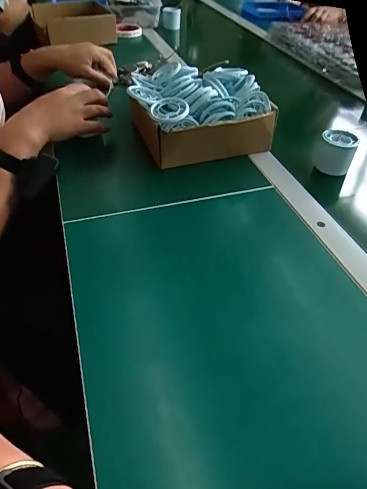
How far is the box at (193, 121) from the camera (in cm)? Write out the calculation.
Edges: (130, 112), (278, 112)
Physical size ≈ 24.1 cm
Size in the image = 278 - 130 = 148 px
Focal length ≈ 370 px
Depth = focal length · physical size / size in the image = 370 · 24.1 / 148 = 60.2 cm
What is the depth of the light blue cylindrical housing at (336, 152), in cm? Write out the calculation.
Edges: (343, 130), (325, 174)
Physical size ≈ 7.3 cm
Size in the image = √((343 - 325)² + (174 - 130)²) = 48 px
Depth = focal length · physical size / size in the image = 370 · 7.3 / 48 = 56.3 cm
